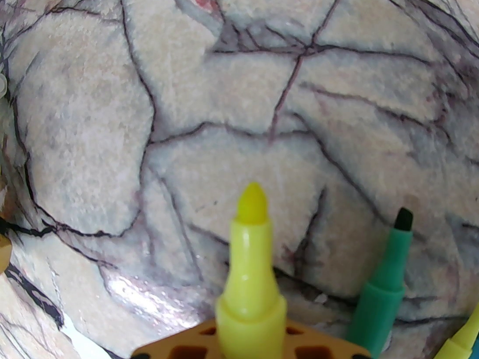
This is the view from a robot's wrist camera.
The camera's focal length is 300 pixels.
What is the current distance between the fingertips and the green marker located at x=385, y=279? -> 4.3 cm
